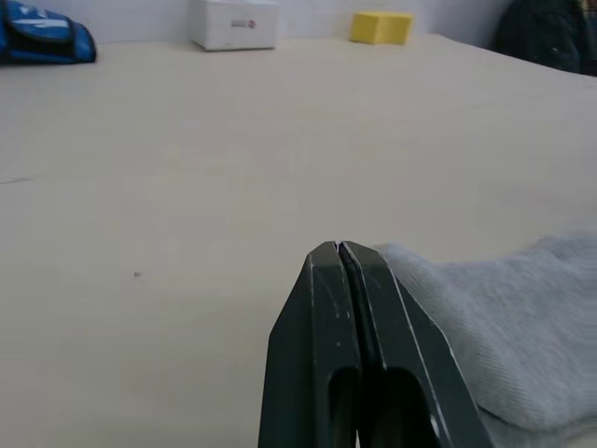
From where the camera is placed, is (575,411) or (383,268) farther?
(575,411)

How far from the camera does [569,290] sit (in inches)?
7.08

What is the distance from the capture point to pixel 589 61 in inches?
32.44

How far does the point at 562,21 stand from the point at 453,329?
98.5 cm

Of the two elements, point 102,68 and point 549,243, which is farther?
point 102,68

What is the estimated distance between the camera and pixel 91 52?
0.458m

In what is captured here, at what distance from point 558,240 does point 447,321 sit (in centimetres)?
13.1

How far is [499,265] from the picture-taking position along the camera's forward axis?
0.187 metres

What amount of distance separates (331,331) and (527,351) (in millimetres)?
126

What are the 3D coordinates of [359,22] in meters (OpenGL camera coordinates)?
(0.120, 0.389, -0.704)

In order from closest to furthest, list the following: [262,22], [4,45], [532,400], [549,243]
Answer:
1. [532,400]
2. [549,243]
3. [4,45]
4. [262,22]

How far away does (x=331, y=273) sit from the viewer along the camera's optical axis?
0.073 m

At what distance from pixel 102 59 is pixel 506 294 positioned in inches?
21.37

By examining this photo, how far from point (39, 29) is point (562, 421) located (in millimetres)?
583

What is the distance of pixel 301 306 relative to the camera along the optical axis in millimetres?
68

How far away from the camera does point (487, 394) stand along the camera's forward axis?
0.127 metres

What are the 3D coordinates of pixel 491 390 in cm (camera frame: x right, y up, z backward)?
(6.9, -6.0, -12.7)

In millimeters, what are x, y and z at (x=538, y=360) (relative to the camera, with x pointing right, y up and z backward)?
(96, -55, -142)

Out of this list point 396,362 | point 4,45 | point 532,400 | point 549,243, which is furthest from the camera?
point 4,45

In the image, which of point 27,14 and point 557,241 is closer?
point 557,241

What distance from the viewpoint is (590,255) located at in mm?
204

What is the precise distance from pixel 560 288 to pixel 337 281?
0.547 ft

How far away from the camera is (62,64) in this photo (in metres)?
0.452
